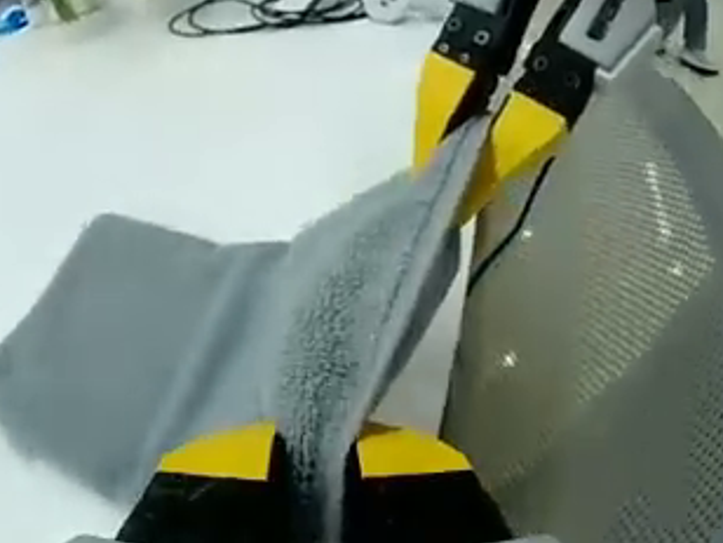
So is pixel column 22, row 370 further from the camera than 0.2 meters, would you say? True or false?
True.

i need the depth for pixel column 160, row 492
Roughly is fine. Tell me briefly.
Looking through the camera, pixel column 160, row 492 is about 0.08 meters away.

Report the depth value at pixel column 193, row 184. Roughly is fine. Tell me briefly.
The camera sees pixel column 193, row 184 at a depth of 0.41 meters.

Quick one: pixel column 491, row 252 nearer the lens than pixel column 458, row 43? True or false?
False.

